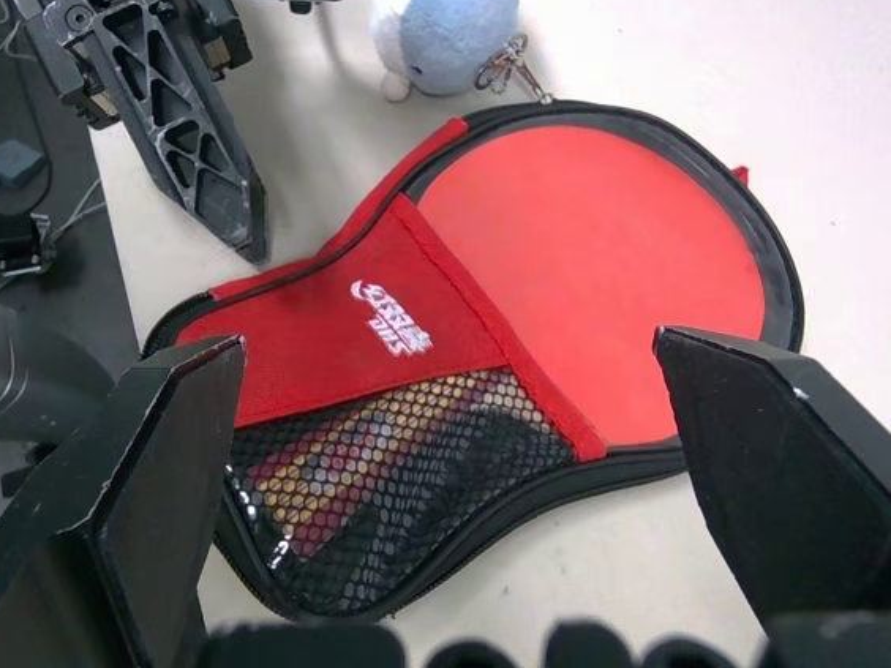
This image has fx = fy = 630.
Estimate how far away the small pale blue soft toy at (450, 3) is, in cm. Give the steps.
Actual size: about 6.5 cm
Opposite edges: (375, 7), (517, 0)
Size in the image = sqrt((517 - 375)^2 + (7 - 0)^2) = 142 px
Distance from the camera = focal length * actual size / size in the image = 630 * 6.5 / 142 = 28.8 cm
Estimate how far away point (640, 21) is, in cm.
37.7
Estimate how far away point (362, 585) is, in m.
0.178
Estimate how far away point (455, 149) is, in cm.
28.1
